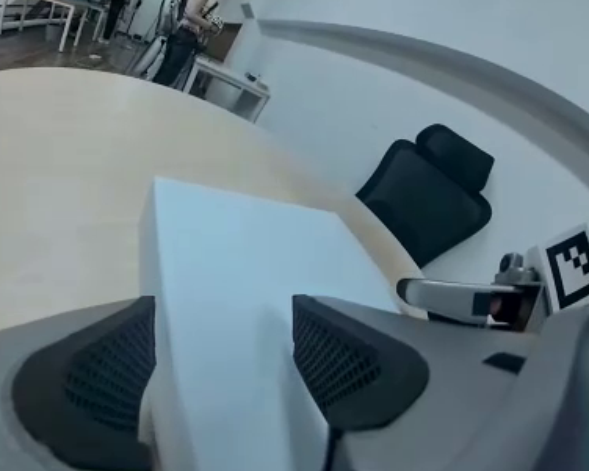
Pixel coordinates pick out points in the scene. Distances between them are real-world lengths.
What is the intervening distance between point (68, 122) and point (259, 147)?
44.1 cm

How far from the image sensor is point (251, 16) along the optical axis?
7.247 feet

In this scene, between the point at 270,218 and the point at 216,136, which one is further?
the point at 216,136

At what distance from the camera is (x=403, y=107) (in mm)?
1162

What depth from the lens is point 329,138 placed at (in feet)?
4.992

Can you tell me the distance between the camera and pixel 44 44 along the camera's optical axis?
1.400m

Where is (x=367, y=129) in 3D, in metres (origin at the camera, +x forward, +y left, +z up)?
(1.320, -0.446, 0.592)

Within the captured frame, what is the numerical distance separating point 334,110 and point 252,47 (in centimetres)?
187.4

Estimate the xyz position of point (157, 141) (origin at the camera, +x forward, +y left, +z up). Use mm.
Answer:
(317, 216, 148)

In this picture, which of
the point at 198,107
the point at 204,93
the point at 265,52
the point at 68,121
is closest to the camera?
the point at 68,121

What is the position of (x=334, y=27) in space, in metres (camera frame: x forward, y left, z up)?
(1.360, -0.388, 1.451)

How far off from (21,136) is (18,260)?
17.7cm

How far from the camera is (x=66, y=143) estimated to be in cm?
18.5

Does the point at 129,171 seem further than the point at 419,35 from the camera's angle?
No

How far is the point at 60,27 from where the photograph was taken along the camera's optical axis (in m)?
1.610

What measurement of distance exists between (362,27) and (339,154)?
0.816 m

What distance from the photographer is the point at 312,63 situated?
1.667m

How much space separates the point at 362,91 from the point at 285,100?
30.94 inches

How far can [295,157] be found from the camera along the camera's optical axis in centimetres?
72.0

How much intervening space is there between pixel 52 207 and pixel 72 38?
5029 millimetres

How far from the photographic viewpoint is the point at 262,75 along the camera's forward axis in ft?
7.212

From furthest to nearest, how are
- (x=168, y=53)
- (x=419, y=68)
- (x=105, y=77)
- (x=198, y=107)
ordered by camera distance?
(x=168, y=53), (x=419, y=68), (x=198, y=107), (x=105, y=77)

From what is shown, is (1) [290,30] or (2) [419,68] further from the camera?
(1) [290,30]
